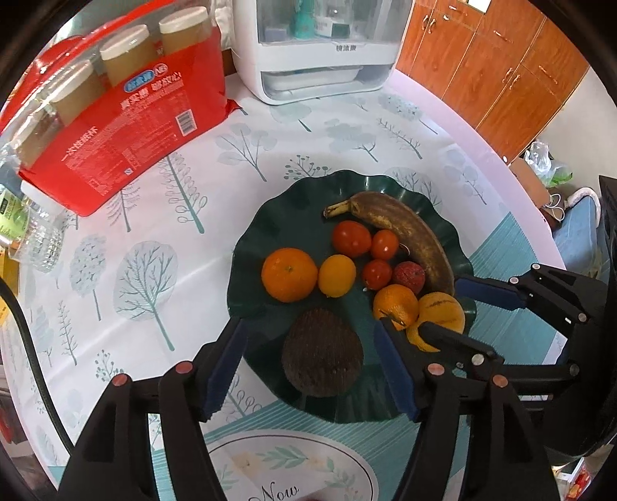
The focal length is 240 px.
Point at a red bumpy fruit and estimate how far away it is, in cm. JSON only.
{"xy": [409, 276], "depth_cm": 19.8}
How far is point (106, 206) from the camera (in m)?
0.240
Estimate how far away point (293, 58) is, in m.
0.216
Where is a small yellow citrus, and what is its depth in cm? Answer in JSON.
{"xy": [336, 276], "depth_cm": 19.4}
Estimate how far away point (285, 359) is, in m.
0.156
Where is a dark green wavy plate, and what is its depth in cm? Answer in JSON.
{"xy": [270, 216], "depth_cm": 21.9}
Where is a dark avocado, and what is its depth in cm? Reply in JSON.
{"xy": [322, 353], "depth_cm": 15.0}
